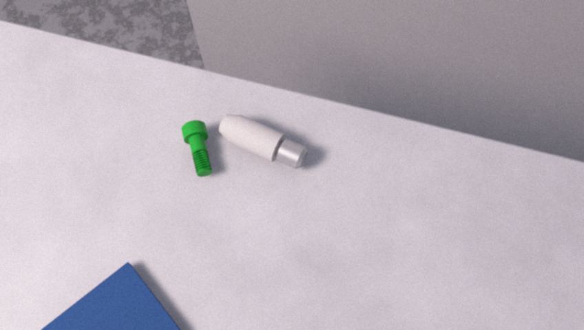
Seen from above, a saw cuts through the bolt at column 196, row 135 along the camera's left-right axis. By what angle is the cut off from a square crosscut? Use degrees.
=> 16
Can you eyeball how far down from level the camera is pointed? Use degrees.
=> 66
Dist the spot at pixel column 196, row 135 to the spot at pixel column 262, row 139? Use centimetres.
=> 3
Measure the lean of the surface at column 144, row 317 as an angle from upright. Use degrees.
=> 90
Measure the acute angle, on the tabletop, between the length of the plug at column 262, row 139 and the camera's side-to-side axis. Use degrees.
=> 26
